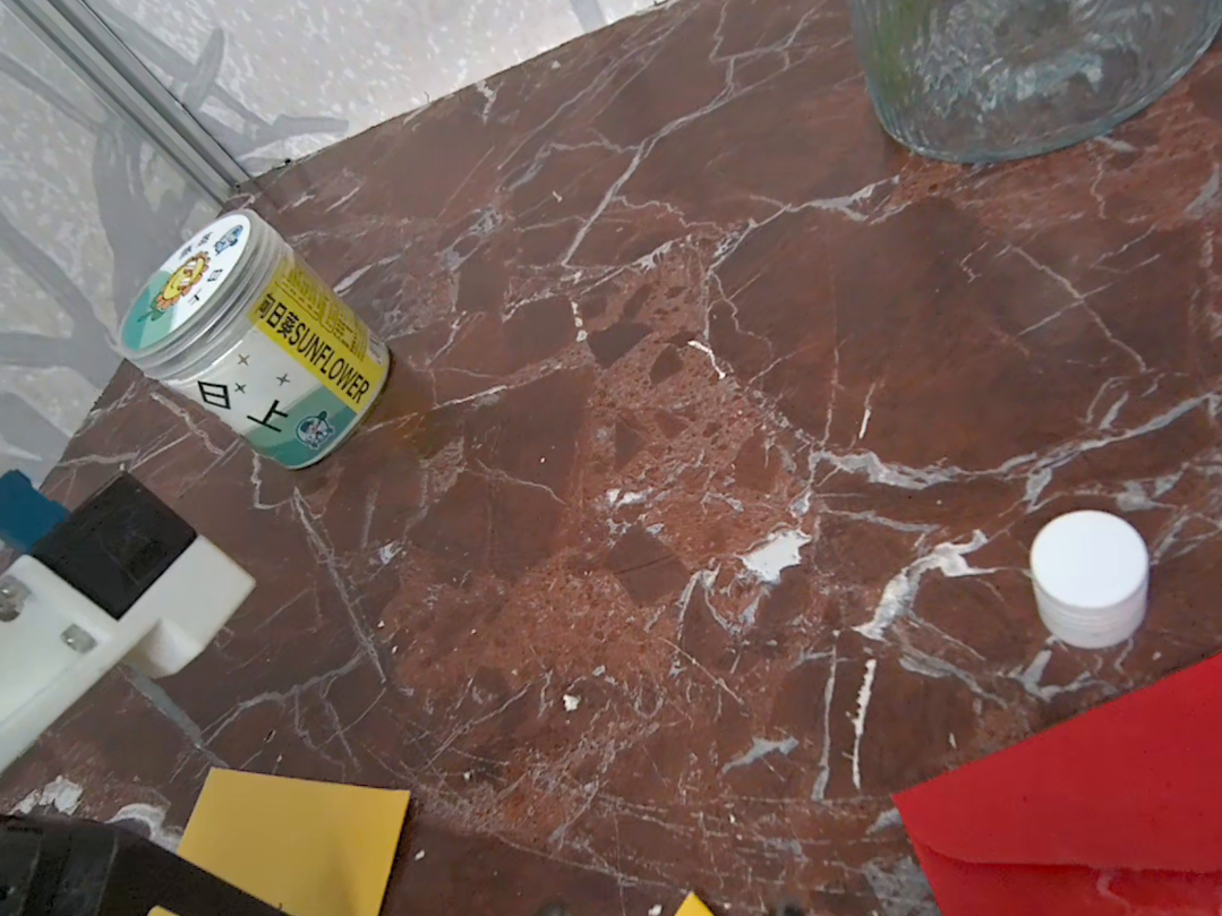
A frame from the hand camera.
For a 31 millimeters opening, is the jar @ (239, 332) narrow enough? no
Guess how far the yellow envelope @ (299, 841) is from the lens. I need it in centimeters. 26.3 centimeters
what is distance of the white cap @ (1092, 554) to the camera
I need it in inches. 6.9 inches
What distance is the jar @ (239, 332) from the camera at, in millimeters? 329 millimeters
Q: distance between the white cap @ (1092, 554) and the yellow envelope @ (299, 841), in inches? 10.2 inches
